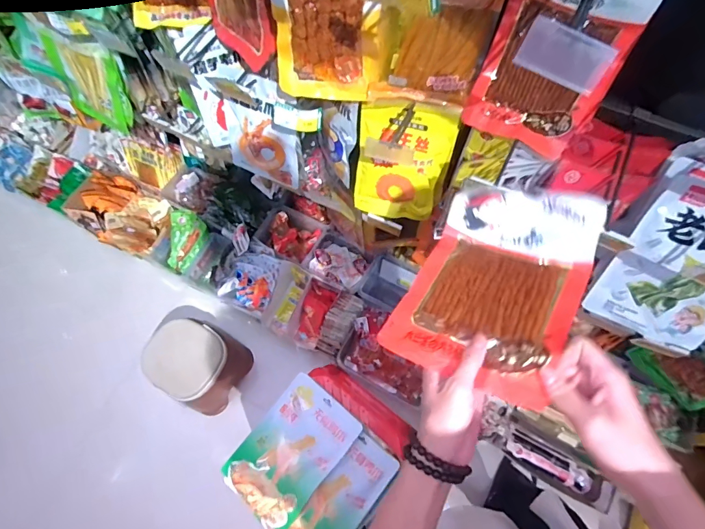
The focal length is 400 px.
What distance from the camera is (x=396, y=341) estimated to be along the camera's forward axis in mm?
431

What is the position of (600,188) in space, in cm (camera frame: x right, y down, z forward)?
(40.4, -12.3, 65.1)

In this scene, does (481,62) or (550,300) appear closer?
(550,300)

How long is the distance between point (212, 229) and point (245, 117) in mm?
643

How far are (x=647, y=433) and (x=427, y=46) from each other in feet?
1.861

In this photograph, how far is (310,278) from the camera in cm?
129.6

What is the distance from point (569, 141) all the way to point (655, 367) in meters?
0.686

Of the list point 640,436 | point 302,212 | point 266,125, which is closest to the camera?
point 640,436

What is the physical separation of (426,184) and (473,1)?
1.044 feet

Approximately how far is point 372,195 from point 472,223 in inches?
14.60

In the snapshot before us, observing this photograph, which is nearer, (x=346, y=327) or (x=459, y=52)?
(x=459, y=52)

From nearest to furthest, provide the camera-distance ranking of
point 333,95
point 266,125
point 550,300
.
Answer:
point 550,300 < point 333,95 < point 266,125

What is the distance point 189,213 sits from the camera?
56.03 inches

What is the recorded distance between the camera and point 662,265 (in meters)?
0.692

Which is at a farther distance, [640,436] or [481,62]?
[481,62]

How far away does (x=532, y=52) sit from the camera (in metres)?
0.394

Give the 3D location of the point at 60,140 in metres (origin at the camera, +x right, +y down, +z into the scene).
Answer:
(-1.202, -0.511, 1.642)

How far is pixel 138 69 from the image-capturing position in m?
0.971

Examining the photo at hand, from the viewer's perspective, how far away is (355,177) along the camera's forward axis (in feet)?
2.836

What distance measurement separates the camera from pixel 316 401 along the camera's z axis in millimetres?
797

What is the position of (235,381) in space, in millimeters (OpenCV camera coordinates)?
(-421, 420, 1439)

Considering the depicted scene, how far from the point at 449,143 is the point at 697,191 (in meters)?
0.401

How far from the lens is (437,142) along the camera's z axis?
0.752 meters
